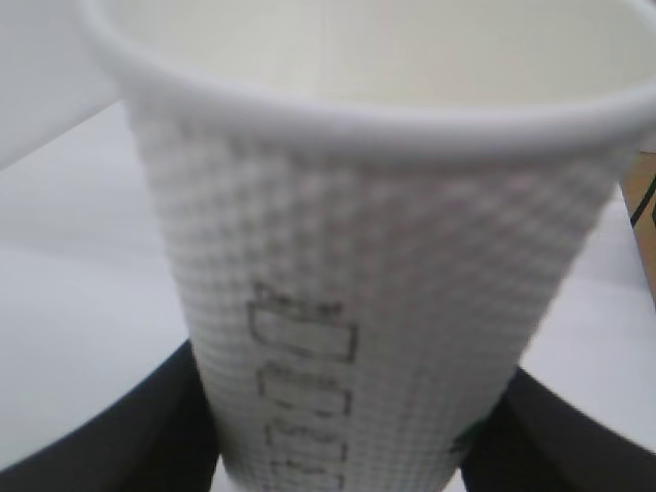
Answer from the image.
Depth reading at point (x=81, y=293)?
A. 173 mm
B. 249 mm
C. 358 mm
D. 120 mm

C. 358 mm

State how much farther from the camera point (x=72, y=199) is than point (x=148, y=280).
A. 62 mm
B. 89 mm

B. 89 mm

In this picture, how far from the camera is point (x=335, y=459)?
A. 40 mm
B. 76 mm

B. 76 mm

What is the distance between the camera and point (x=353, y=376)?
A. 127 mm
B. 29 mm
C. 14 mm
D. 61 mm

D. 61 mm

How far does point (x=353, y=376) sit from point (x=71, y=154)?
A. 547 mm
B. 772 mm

A. 547 mm

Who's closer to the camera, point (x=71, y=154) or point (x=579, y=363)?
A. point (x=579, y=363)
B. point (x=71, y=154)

A. point (x=579, y=363)

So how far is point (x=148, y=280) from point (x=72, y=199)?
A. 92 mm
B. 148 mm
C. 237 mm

B. 148 mm

